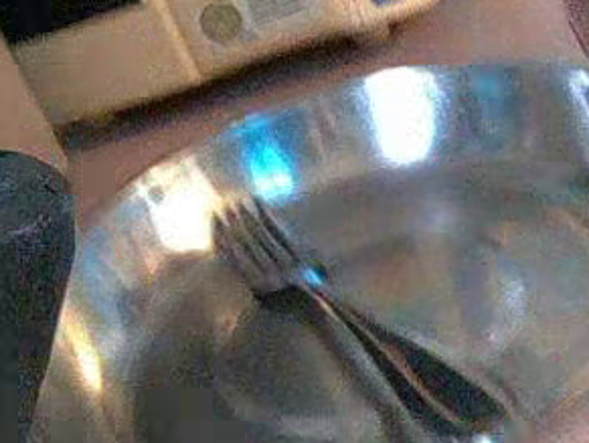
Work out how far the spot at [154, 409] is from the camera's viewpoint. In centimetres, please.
~21.5 centimetres

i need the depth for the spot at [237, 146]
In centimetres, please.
~27.3 centimetres

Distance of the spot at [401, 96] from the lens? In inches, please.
~10.6 inches

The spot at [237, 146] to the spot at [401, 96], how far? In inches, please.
~2.3 inches

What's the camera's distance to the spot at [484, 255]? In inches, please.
~9.0 inches

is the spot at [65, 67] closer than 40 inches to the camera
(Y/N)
Y

